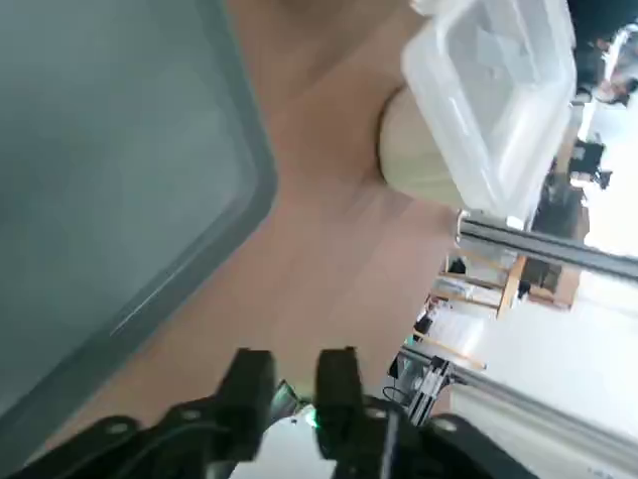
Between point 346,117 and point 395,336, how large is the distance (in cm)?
43.4

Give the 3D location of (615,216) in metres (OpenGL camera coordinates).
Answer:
(3.323, 0.260, -4.302)

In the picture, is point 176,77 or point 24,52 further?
point 176,77

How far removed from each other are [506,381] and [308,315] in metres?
3.774

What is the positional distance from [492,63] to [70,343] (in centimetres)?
43.8

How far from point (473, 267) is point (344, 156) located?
2997mm

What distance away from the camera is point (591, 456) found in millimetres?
3168

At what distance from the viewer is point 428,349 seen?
363.5 centimetres

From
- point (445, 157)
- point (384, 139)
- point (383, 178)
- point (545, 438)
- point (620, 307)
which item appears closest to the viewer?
point (445, 157)

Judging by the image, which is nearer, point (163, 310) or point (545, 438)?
point (163, 310)

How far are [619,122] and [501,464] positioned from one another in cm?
641.9

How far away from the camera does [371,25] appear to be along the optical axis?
372mm

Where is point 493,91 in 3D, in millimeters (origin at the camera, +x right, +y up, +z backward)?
(179, 152, -397)

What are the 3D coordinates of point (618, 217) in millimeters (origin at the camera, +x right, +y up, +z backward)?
(3347, 248, -4289)

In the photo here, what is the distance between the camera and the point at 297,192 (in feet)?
1.130

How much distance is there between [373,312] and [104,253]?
41.5 cm

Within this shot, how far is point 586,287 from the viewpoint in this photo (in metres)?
4.375

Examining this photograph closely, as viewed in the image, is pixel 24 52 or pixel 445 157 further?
pixel 445 157

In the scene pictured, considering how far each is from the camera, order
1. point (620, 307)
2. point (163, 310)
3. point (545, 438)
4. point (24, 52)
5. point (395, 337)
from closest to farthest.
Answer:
point (24, 52) < point (163, 310) < point (395, 337) < point (545, 438) < point (620, 307)

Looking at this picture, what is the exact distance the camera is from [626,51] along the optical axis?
535.9 centimetres

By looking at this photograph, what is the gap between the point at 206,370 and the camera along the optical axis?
0.305m

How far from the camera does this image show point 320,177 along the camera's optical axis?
1.204ft

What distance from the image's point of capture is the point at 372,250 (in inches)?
19.95
